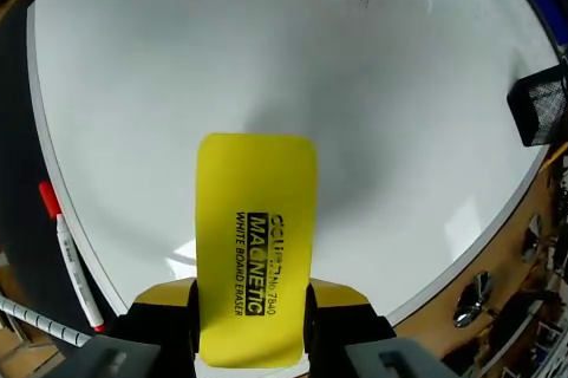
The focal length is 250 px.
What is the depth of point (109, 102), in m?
0.183
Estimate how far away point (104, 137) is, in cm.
18.3
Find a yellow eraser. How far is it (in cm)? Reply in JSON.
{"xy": [254, 180], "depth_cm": 9.1}
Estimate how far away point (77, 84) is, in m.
0.186
